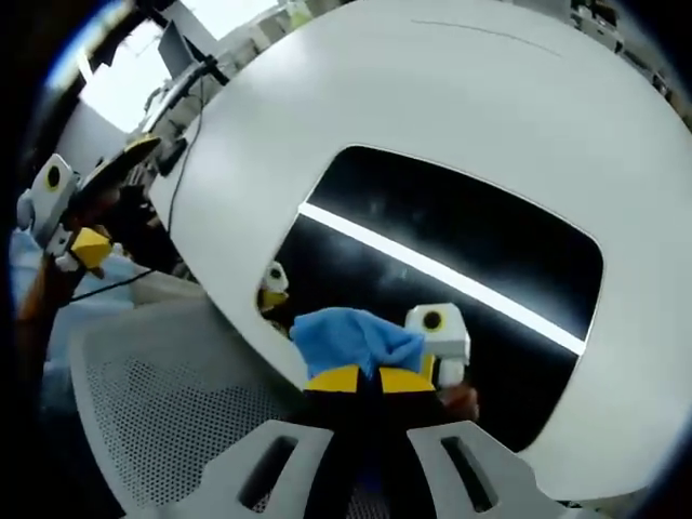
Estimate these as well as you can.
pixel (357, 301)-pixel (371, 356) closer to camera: Pixel (371, 356)
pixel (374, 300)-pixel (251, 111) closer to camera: Pixel (374, 300)
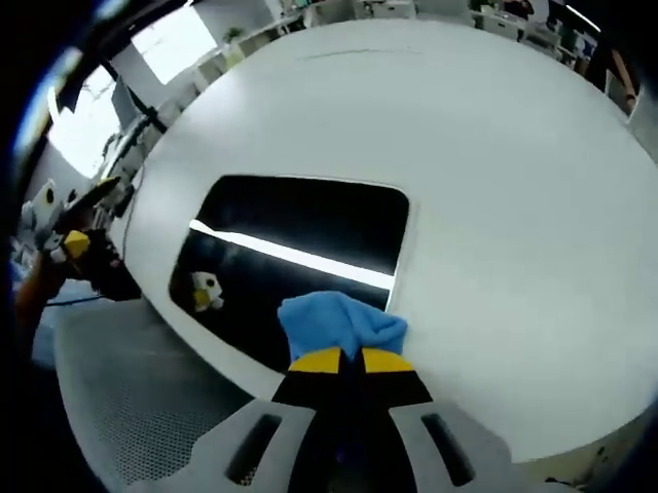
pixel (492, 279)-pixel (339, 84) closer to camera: Pixel (492, 279)
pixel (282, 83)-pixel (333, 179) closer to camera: Pixel (333, 179)
